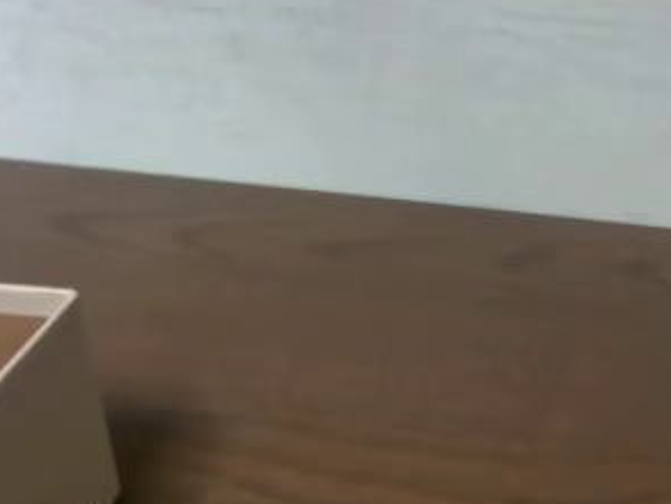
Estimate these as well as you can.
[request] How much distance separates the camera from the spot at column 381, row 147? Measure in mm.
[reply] 590 mm.
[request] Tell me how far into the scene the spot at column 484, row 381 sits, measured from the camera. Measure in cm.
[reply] 40.0 cm.
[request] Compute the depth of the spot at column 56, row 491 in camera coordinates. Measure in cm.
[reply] 27.1 cm.
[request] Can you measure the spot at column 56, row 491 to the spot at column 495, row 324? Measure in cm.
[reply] 26.9 cm.
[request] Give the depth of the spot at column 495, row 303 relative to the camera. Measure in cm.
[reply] 47.2 cm.
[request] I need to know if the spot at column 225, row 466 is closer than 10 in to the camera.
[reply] No.
